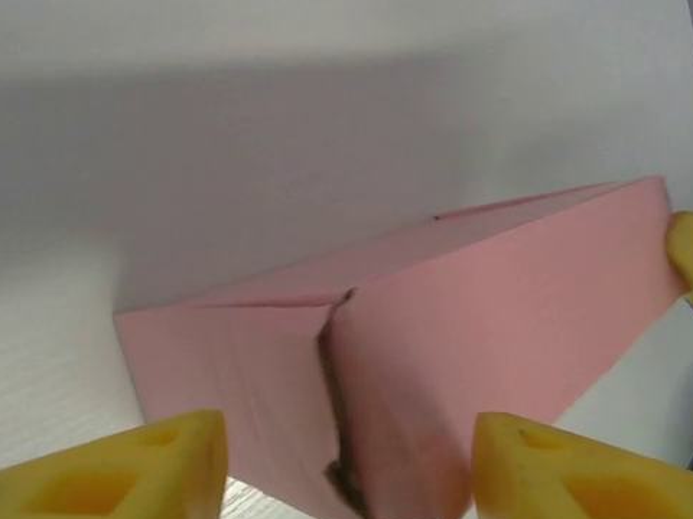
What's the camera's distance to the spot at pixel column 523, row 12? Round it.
Its depth is about 0.33m.
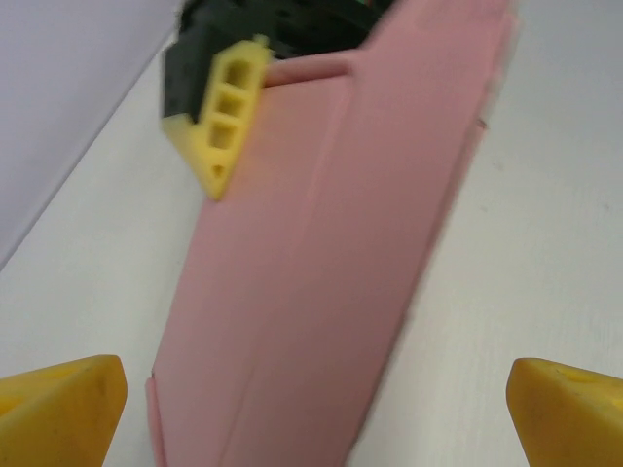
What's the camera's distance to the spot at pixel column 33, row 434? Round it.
Its depth is about 0.07m.
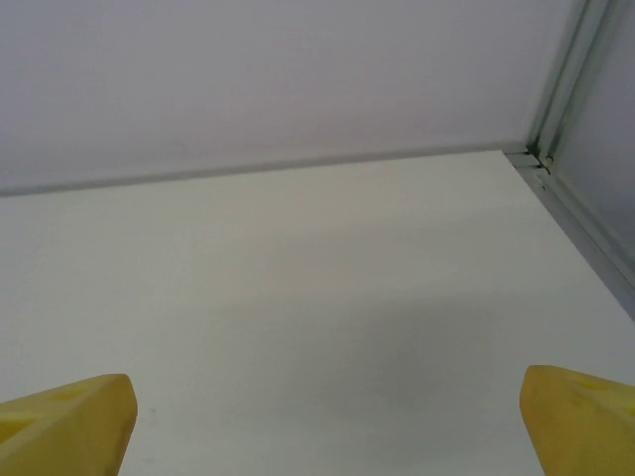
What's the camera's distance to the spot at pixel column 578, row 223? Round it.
Its depth is about 0.35m.
